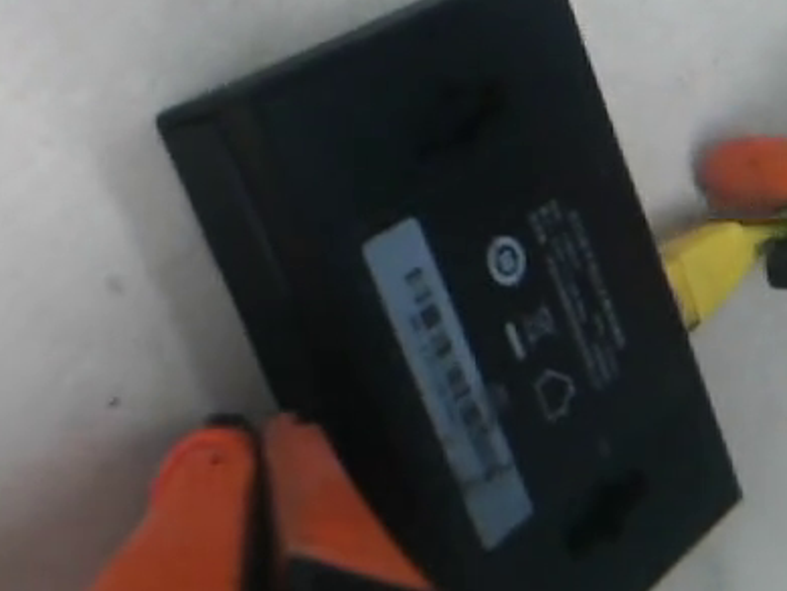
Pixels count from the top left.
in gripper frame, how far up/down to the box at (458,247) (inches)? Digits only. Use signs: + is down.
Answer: -1.1
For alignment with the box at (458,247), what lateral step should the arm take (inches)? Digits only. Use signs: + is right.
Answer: 0.9
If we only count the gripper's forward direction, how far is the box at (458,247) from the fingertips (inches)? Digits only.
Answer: 0.4
